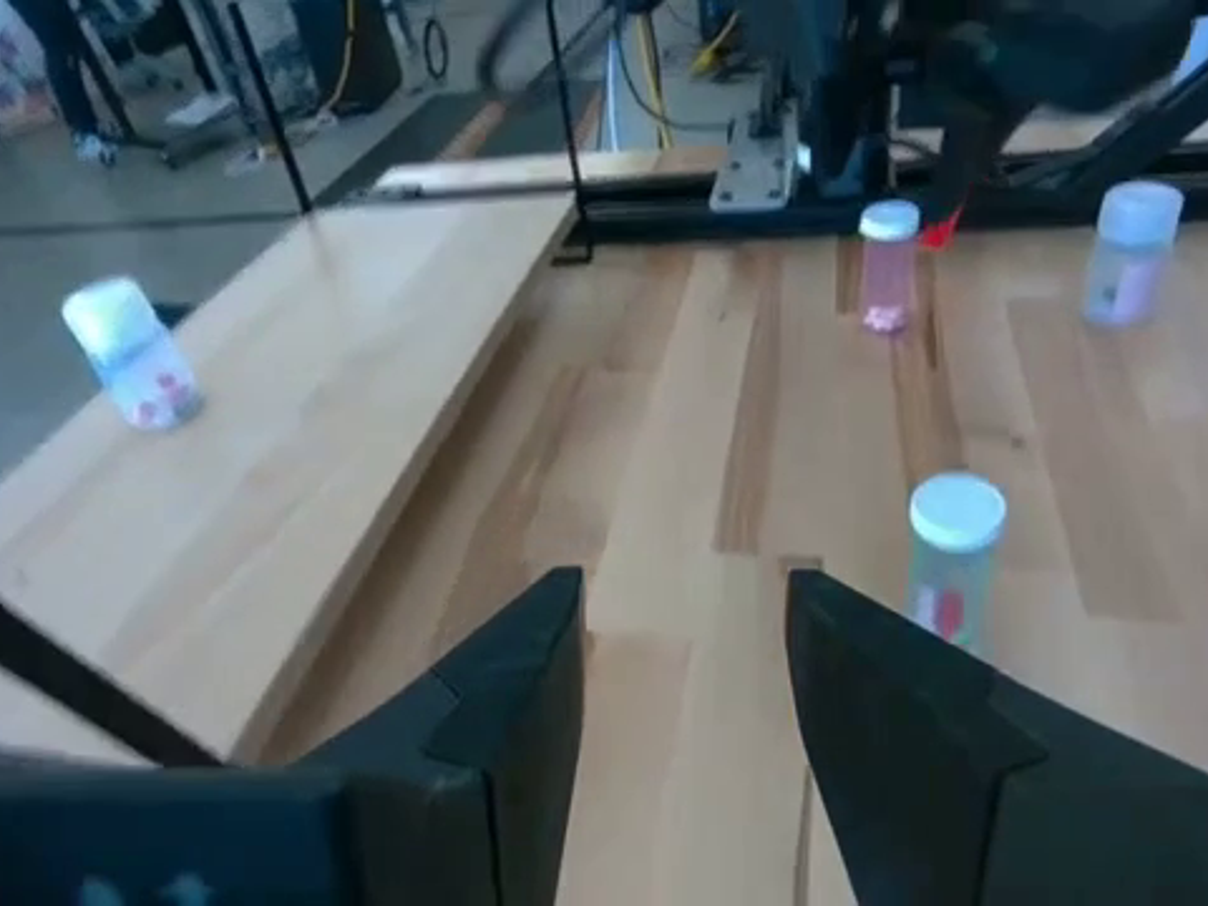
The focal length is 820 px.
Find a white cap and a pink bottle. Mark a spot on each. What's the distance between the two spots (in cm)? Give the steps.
White cap: pixel (955, 504), depth ≈ 23.9 cm
Pink bottle: pixel (889, 225), depth ≈ 38.2 cm
Gap across the image ≈ 12.7 cm
Depth gap = 38.2 - 23.9 = 14.3 cm
Total distance = sqrt(gap across the image^2 + depth gap^2) = sqrt(12.7^2 + 14.3^2) = 19.1 cm
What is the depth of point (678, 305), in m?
0.474
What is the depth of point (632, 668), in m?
0.285
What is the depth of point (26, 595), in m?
0.297
